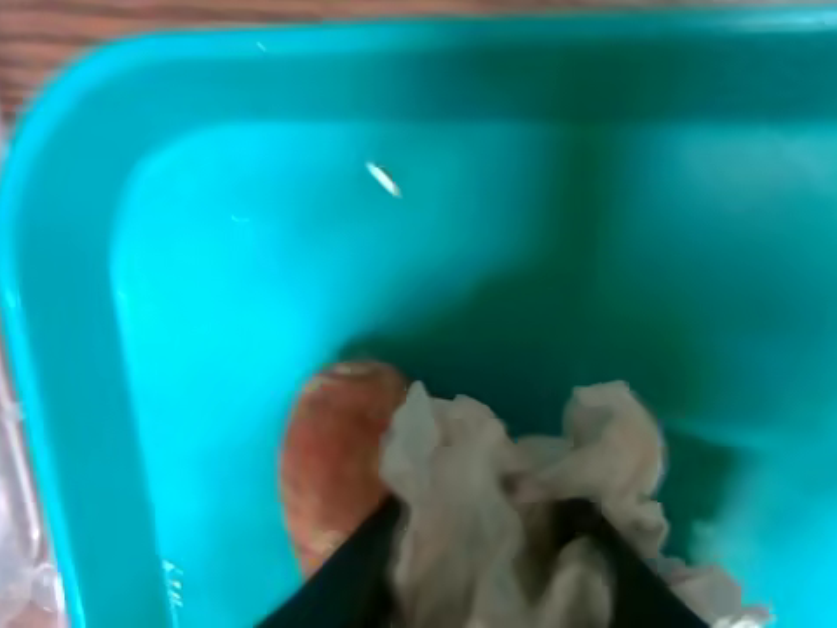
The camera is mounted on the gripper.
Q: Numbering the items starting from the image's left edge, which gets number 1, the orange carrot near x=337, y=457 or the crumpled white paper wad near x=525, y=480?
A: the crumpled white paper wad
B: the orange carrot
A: B
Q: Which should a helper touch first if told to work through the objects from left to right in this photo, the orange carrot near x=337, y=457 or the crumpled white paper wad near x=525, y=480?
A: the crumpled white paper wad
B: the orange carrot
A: B
